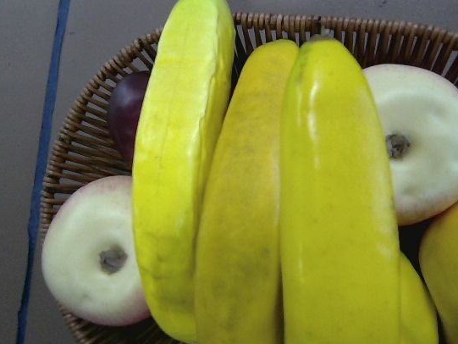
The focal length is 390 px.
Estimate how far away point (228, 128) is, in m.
0.175
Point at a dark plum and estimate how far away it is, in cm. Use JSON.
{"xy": [128, 92], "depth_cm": 22.1}
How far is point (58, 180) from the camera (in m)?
0.252
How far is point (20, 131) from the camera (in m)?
0.309
